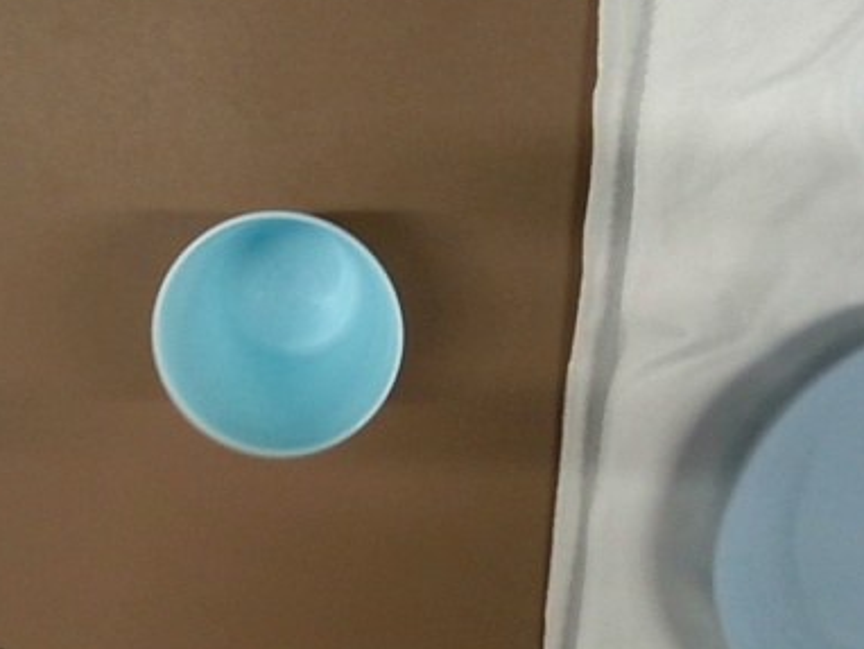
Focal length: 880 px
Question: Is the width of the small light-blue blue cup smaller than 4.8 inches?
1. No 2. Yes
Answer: 2.

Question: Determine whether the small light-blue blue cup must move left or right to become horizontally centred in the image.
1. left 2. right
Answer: 2.

